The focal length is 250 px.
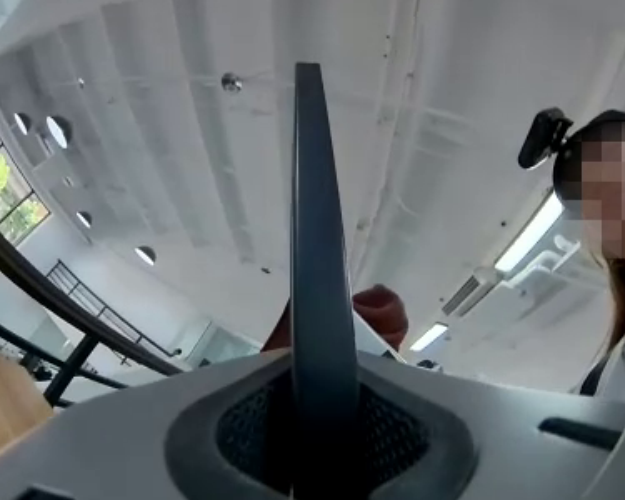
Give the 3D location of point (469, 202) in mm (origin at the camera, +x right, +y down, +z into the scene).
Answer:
(1821, -526, 2618)

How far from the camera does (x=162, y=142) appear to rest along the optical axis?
4.036 metres

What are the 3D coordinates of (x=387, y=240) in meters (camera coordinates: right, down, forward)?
(1.113, -0.128, 3.657)

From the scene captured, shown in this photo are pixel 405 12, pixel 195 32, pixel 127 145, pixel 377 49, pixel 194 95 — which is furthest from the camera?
pixel 127 145

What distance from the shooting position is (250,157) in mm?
3552

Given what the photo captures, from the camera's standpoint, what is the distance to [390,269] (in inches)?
162.30

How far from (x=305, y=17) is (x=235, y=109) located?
1.537 m

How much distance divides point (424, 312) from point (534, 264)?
279.1cm

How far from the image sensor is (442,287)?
389.2cm

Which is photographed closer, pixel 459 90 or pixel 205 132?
pixel 459 90

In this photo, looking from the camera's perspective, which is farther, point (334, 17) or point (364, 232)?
point (364, 232)

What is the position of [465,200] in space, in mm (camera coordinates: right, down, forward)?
(1778, -545, 2621)

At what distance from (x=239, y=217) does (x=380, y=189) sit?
2.850m

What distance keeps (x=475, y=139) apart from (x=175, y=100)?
4.129 meters

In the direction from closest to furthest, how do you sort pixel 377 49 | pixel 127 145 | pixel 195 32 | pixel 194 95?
1. pixel 377 49
2. pixel 195 32
3. pixel 194 95
4. pixel 127 145

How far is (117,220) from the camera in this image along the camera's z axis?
6.213 m

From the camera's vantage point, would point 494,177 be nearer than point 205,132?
Yes

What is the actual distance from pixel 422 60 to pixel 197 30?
2747mm

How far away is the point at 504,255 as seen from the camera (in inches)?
86.08

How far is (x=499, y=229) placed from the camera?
8.711 feet

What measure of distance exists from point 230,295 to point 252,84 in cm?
497.1

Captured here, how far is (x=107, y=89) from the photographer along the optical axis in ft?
11.230

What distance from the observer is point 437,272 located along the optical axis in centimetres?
369.4
